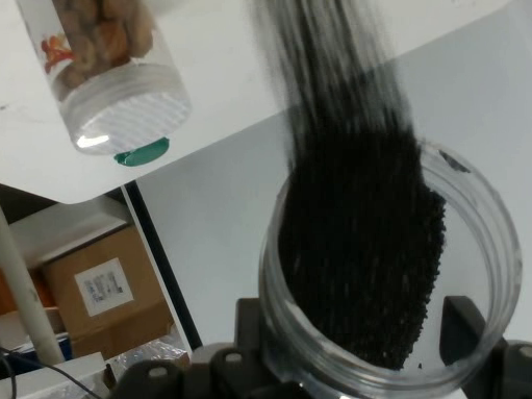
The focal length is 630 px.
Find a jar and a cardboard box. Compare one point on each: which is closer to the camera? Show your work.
Jar: at (103, 52), depth ≈ 30.5 cm
Cardboard box: at (105, 285), depth ≈ 128.6 cm
Comparison: 30.5 < 128.6
Answer: jar
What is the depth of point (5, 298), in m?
1.158
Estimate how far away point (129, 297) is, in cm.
128.3
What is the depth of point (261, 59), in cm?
61.0
